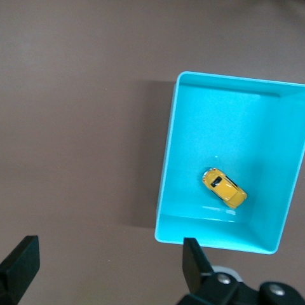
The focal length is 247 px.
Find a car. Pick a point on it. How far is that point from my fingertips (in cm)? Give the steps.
Where the fingertips would meet: at (113, 243), depth ≈ 16.4 cm
Car: at (223, 188), depth ≈ 52.1 cm
Forward = object depth − fingertip depth = 52.1 − 16.4 = 35.7 cm
Right of the fingertips ≈ 21.2 cm
Down from the fingertips ≈ 1.6 cm
Total distance = √(forward² + right² + down²) = √(35.7² + 21.2² + 1.6²) = 41.6 cm
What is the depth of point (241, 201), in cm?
53.4
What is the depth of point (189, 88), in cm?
51.0
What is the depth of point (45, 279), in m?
0.626
